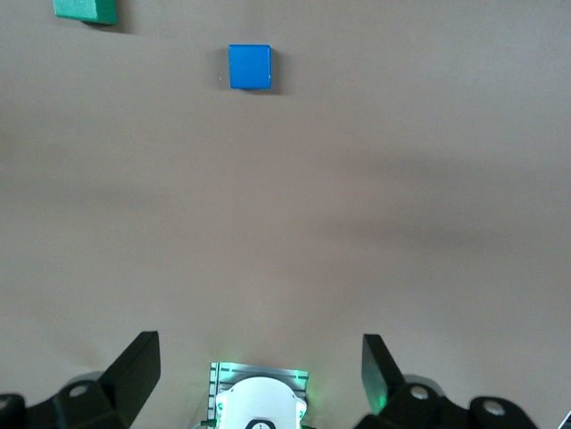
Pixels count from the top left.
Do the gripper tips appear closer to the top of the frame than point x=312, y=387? yes
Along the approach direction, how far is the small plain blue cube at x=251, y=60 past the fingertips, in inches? ~10.6 in
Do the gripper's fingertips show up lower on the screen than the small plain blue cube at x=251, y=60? yes
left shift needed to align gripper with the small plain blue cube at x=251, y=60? yes
